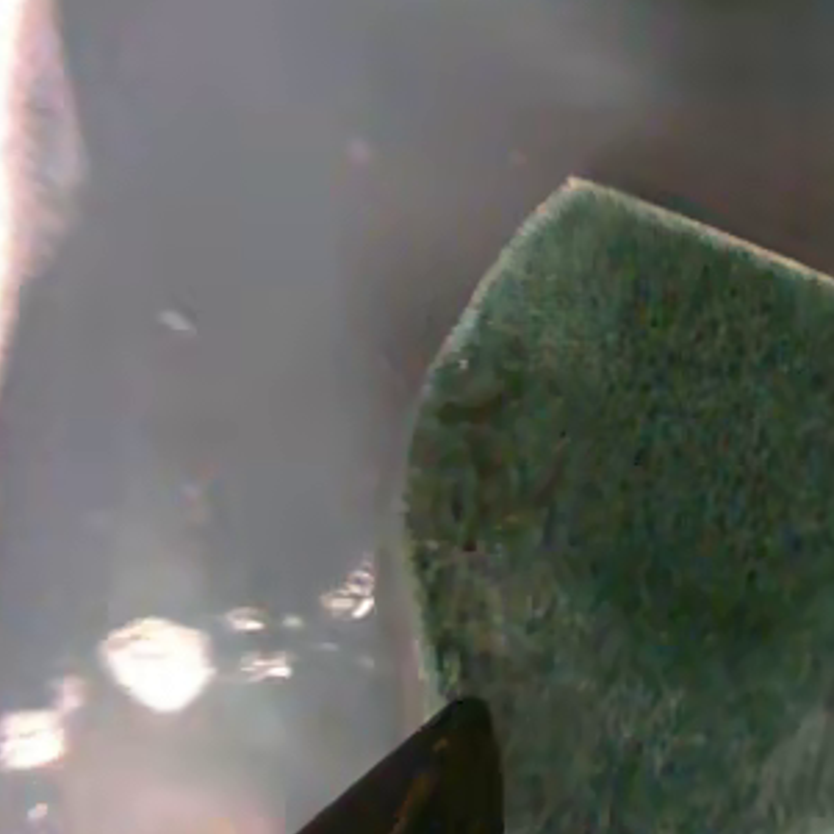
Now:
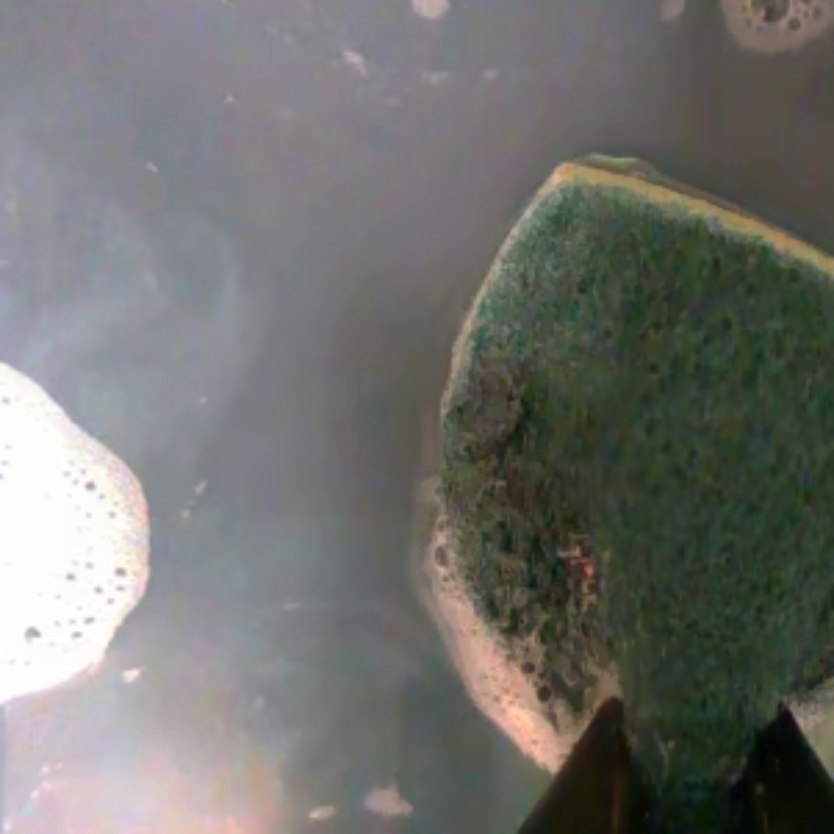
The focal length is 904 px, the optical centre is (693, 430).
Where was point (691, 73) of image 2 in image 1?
[676, 103]
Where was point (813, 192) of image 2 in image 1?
[781, 205]
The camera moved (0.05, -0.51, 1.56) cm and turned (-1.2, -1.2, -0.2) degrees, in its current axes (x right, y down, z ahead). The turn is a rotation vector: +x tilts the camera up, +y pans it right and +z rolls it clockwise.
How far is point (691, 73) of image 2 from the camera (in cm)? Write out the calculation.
In image 1: (676, 103)
Lens distortion: small
Corrected for the turn = (676, 103) rotated by (1.2, 1.2, 0.2) degrees = (696, 81)
Parallax in y = 81 - 73 = 8 px, too small to triangulate
Depth ≈ 9.7 cm
